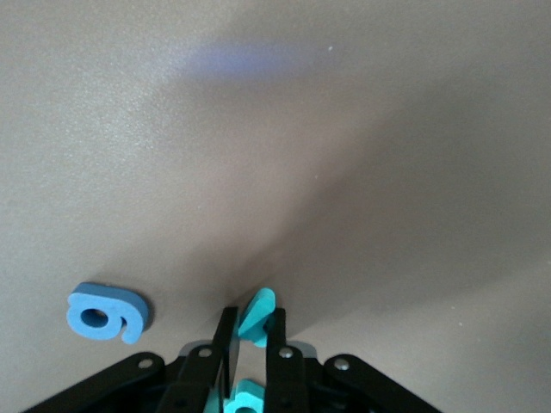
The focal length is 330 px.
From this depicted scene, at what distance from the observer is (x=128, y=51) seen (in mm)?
121

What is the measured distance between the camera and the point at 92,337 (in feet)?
0.489

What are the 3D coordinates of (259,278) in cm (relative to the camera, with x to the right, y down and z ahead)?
(-0.8, 3.2, 15.3)

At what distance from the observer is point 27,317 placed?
0.154 meters

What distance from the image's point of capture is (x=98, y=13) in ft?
0.383

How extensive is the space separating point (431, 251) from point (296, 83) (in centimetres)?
9.7

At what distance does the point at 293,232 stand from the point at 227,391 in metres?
0.069

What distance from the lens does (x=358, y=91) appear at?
0.425ft

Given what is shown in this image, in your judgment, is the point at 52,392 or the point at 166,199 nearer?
the point at 166,199

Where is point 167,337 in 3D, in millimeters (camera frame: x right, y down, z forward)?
(-53, 63, 161)

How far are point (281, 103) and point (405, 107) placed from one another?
4.9 cm

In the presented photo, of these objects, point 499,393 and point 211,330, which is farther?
point 499,393

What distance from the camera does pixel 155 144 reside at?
13.2 centimetres

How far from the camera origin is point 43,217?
13.9 centimetres

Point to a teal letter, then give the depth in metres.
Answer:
[256,314], 0.151 metres

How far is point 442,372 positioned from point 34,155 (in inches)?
8.65

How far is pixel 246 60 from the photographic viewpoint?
4.88 inches

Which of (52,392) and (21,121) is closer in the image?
(21,121)
